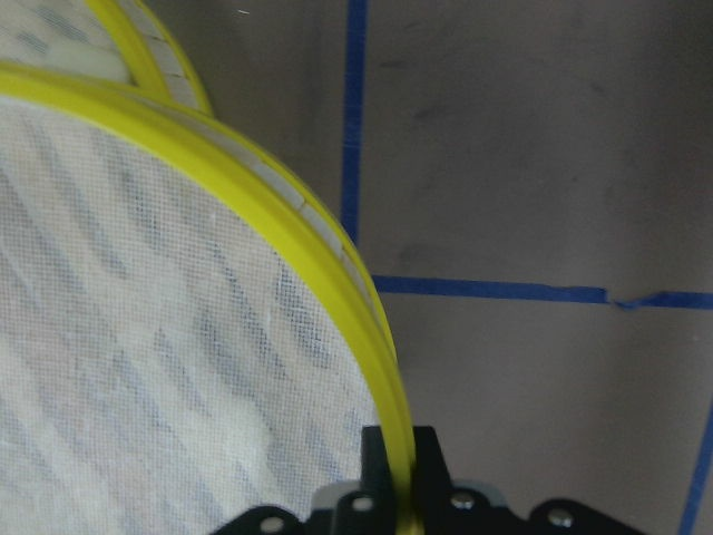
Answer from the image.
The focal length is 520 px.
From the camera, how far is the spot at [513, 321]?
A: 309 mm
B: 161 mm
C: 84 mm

A: 309 mm

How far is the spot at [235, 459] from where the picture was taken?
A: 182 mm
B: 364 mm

A: 182 mm

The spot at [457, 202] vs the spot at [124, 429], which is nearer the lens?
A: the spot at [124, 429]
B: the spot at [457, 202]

A: the spot at [124, 429]

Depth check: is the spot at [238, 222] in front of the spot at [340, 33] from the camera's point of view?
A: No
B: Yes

B: Yes

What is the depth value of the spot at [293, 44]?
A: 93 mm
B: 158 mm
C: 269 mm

C: 269 mm

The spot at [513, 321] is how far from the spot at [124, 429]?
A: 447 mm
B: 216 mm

B: 216 mm

